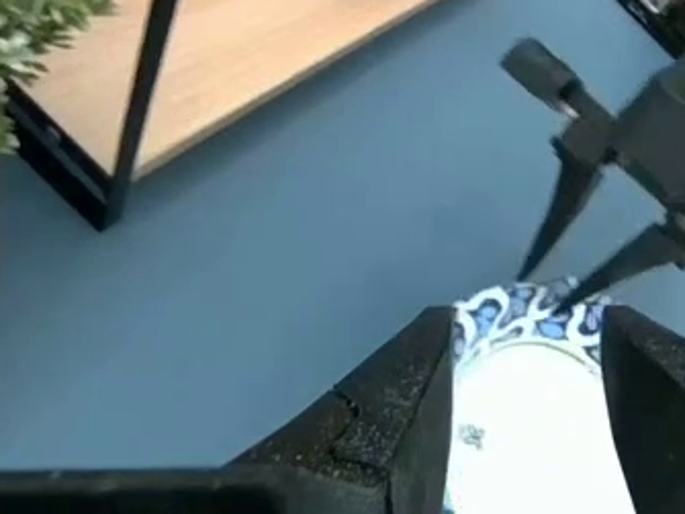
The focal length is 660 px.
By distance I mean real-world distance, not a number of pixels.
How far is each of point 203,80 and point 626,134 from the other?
213mm

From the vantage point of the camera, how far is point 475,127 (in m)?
0.487

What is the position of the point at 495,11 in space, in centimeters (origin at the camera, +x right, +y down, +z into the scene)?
(13.6, -21.8, 56.5)

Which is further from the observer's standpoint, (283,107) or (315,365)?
(283,107)

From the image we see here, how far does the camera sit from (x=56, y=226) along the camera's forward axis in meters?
0.341

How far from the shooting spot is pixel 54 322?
1.058 ft

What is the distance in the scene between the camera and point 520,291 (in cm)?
35.0

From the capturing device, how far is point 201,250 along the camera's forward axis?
0.362m

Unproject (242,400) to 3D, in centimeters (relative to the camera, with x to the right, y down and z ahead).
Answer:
(-4.6, 6.8, 33.7)

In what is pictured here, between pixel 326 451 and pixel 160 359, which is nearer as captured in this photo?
pixel 326 451

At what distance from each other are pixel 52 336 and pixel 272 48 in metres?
0.185

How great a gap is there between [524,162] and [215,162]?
0.234 m

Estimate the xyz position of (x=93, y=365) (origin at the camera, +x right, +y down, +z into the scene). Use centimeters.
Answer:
(-10.7, 4.7, 32.1)

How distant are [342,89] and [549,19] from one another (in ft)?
0.872

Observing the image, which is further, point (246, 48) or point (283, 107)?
point (283, 107)

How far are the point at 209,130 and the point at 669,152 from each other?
0.732 feet

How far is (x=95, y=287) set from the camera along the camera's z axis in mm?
336

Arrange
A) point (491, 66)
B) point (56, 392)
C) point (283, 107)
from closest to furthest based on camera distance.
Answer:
point (56, 392) < point (283, 107) < point (491, 66)

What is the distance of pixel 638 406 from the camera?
83mm

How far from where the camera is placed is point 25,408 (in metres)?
0.304

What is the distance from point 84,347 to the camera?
0.323m

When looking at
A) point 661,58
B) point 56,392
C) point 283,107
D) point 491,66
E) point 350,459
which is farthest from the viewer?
point 661,58
